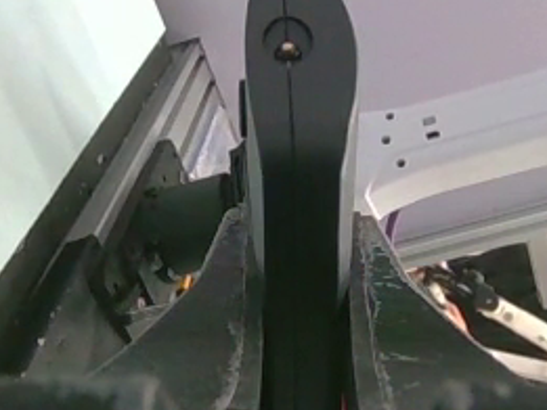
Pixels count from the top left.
More than 70 mm between the camera and point (346, 350)? (Y/N) Y
More than 70 mm between the camera and point (384, 262)? (Y/N) Y
More than 350 mm between the camera and point (45, 180)? (Y/N) Y
